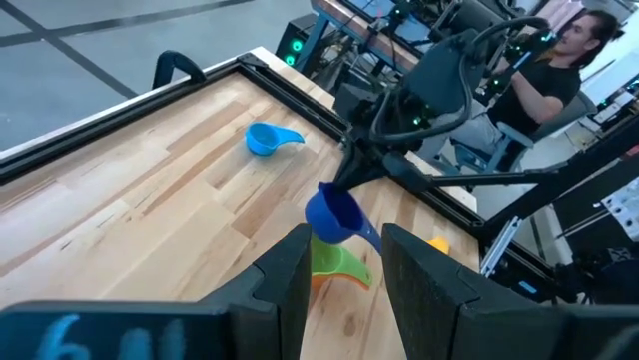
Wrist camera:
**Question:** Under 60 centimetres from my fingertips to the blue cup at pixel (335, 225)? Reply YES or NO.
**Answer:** YES

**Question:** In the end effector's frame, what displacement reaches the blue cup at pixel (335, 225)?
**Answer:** right: 0.6 centimetres; down: 12.5 centimetres; forward: 25.0 centimetres

